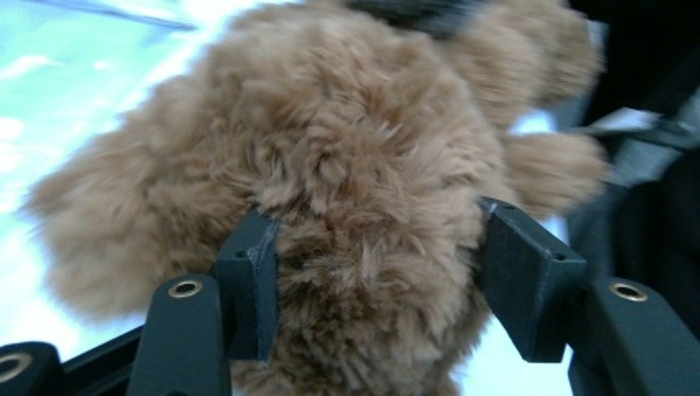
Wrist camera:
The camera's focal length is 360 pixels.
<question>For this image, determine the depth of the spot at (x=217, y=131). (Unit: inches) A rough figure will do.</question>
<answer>Maybe 4 inches.</answer>
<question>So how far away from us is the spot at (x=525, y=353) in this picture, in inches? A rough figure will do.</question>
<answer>The camera is 3 inches from the spot at (x=525, y=353).</answer>
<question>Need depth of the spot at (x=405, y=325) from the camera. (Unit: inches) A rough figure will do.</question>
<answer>Approximately 3 inches.</answer>
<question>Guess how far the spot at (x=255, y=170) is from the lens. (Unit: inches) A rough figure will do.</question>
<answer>The depth is 4 inches.</answer>
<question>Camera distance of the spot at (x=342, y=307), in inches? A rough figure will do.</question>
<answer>3 inches, roughly.</answer>
